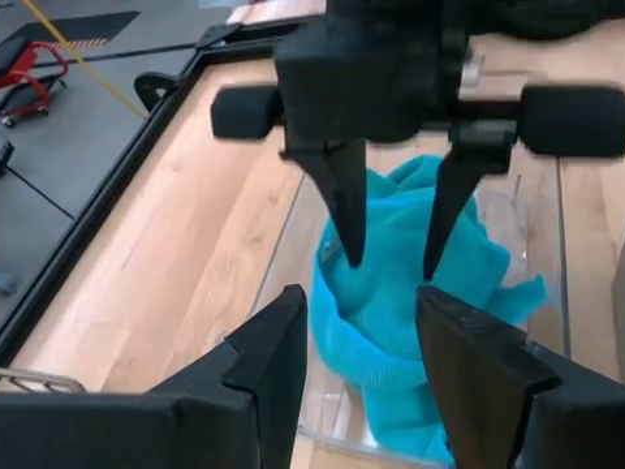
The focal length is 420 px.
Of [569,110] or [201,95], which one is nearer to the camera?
[569,110]

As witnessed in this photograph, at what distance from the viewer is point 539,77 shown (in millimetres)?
435

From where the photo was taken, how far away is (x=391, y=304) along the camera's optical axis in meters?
0.260

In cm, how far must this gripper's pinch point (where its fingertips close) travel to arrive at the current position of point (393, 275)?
16.6

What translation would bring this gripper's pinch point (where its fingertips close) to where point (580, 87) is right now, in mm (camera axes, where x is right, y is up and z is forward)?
(90, 77, 49)

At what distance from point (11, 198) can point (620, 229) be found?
2.870m

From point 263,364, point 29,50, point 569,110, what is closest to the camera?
point 263,364

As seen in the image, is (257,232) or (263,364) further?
(257,232)

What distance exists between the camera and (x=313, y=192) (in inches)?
16.70

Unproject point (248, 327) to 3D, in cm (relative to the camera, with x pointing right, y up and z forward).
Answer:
(-1.2, -1.8, 8.0)

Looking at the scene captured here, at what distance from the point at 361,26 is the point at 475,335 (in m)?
0.125

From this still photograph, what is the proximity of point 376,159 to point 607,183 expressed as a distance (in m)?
0.200

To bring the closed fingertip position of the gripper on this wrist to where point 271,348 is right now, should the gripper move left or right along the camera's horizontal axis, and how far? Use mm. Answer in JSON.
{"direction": "left", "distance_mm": 20}

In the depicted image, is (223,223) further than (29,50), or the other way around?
(29,50)

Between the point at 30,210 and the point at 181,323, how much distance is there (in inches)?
93.66

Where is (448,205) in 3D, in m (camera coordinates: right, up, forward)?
(0.065, 0.014, 0.200)

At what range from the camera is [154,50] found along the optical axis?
3.144 metres

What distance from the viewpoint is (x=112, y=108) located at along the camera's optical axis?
2.743m

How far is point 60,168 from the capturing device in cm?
246.9

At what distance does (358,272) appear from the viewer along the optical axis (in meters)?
0.273

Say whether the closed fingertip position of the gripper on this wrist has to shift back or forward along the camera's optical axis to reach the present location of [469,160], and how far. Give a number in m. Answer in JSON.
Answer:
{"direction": "forward", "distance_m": 0.074}

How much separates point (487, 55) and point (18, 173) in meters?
2.863

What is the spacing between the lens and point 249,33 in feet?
2.133

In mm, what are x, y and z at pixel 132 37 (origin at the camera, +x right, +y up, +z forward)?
(-1452, 1589, 3423)

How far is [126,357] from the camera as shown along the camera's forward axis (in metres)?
0.362

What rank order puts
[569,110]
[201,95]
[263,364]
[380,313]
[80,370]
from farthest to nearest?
[201,95] > [80,370] > [380,313] > [569,110] > [263,364]

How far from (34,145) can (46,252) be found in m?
1.102
